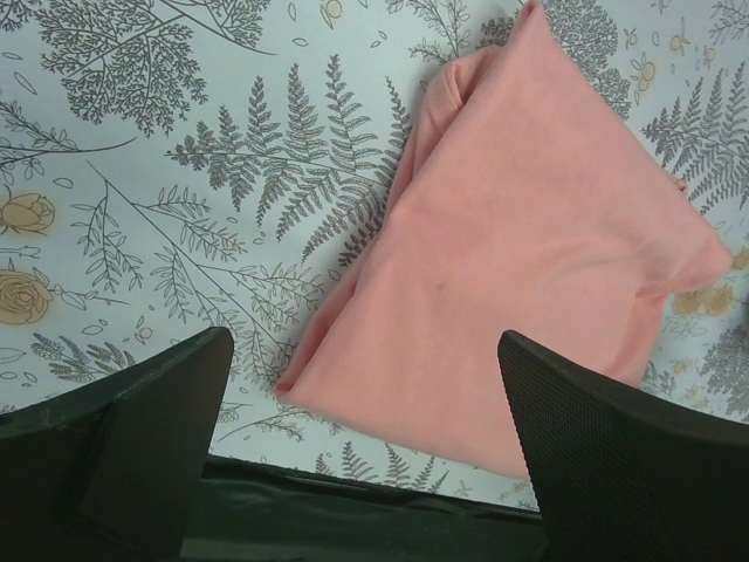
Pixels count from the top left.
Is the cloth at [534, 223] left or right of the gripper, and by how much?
About 0.093 metres right, I think.
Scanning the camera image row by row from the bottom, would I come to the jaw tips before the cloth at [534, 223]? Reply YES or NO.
YES.
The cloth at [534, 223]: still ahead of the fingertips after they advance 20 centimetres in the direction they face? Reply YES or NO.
NO
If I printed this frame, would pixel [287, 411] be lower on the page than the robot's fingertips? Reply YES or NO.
YES.
